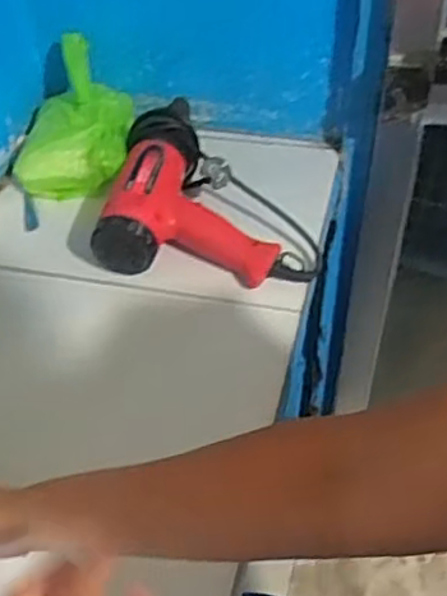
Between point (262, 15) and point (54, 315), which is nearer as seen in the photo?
point (54, 315)

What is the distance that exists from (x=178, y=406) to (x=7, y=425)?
0.189 meters

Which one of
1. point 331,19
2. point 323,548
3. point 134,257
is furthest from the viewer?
point 331,19

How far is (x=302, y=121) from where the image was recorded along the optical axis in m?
0.978

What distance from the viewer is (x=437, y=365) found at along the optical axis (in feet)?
5.901

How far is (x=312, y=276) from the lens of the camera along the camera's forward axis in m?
0.790

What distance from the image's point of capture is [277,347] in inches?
30.95

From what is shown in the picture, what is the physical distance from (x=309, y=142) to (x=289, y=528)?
2.139 feet

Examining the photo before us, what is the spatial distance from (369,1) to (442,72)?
0.381ft

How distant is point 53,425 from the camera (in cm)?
80.3

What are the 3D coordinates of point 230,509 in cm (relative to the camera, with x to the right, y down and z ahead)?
(0.4, 12.9, 44.3)

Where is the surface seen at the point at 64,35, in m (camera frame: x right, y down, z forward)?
(-0.193, -0.311, 0.931)

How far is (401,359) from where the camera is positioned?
5.967 feet

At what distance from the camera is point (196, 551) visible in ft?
1.507

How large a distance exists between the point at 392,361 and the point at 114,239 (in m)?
1.182

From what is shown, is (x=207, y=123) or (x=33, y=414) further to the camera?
(x=207, y=123)

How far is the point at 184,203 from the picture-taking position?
2.628 ft

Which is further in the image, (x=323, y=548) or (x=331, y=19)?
(x=331, y=19)

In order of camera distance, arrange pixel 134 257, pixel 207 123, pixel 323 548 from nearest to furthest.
pixel 323 548 < pixel 134 257 < pixel 207 123

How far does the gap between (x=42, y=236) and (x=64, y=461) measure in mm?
261

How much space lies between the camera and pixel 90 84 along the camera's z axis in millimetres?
974

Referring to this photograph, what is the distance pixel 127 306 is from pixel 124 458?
0.169 metres

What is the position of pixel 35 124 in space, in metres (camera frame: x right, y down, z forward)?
(-0.237, -0.213, 0.954)
